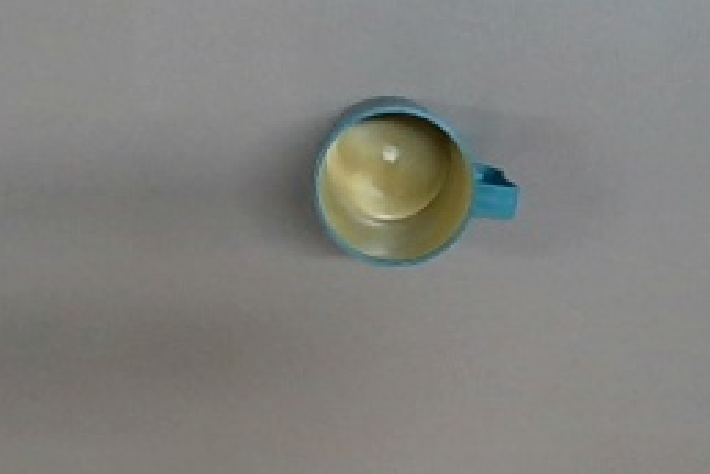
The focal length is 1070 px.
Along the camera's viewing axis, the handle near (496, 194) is 24 inches out.
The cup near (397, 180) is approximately 4 inches in width.
